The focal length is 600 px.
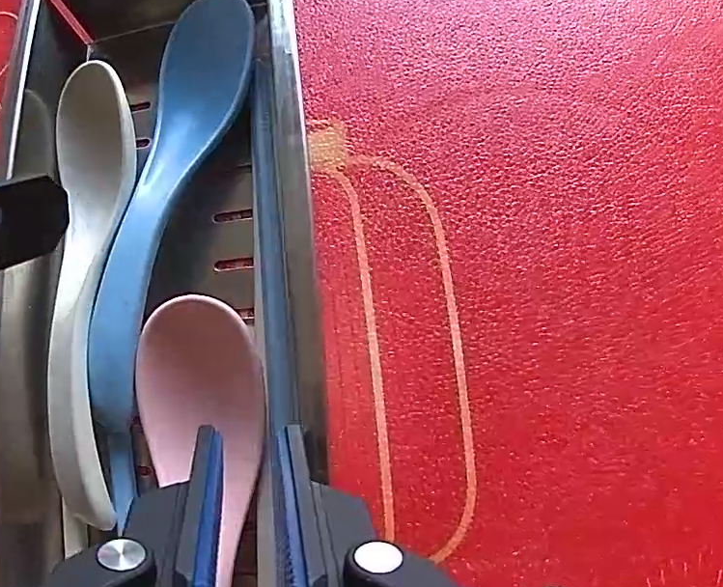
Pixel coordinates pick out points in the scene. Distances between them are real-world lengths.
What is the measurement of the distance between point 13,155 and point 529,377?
170 millimetres

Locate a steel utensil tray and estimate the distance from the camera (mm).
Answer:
[18,111], 158 mm

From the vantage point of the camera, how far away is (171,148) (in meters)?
0.175

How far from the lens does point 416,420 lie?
0.171 metres

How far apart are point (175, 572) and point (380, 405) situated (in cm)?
10.2

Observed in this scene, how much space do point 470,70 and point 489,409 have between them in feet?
0.372

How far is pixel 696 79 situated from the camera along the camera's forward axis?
0.192 m

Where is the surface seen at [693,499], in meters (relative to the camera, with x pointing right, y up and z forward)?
(0.108, -0.063, 0.160)

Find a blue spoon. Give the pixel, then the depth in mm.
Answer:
[196, 82], 182 mm

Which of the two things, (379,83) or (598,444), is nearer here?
(598,444)

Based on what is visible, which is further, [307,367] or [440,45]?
[440,45]

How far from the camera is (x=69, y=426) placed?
0.492 ft

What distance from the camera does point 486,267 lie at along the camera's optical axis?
0.591 feet

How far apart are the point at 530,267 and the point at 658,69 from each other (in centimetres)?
9.8

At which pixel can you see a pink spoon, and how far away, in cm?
(196,380), 16.0 cm

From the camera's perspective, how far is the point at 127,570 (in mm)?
72

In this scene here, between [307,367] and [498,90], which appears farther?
[498,90]

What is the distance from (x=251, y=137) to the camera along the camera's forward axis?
0.190m

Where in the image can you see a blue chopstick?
[269,265]

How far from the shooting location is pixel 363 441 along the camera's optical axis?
17.0 cm

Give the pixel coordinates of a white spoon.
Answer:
[89, 151]

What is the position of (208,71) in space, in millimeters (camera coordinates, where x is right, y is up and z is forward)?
(-48, 73, 182)
